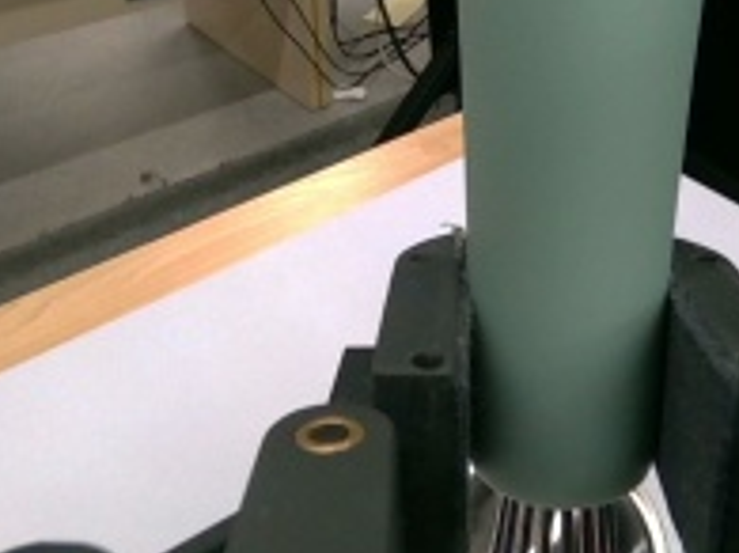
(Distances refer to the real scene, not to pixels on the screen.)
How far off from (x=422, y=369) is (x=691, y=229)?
51.8 centimetres

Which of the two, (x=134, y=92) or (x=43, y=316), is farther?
(x=134, y=92)

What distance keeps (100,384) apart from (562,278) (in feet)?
1.364

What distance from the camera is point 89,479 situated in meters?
0.419

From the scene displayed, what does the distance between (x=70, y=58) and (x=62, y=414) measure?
1.746 meters

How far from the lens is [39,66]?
1986 millimetres

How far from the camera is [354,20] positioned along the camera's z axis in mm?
1899

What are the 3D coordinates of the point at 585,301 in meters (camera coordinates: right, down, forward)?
(0.023, 0.003, 0.085)

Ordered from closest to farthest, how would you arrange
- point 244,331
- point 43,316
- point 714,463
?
1. point 714,463
2. point 244,331
3. point 43,316

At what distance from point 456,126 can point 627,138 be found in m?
0.603

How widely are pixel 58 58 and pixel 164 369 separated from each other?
1744mm

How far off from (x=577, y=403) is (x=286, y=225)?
1.641 feet

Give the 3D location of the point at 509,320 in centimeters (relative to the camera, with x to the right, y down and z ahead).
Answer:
(1.6, 0.5, 9.0)

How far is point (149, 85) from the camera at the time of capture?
191.2 cm

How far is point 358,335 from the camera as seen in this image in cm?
48.3

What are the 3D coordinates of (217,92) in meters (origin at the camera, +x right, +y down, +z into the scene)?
(-0.330, -0.411, 1.879)

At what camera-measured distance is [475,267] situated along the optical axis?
0.303 feet

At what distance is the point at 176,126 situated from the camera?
5.829 feet

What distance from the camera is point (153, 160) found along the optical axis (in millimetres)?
1686

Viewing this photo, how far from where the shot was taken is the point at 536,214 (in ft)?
0.271

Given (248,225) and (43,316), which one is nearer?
(43,316)

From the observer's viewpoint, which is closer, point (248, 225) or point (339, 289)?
point (339, 289)

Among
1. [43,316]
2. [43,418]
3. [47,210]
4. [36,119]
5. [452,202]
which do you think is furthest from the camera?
[36,119]
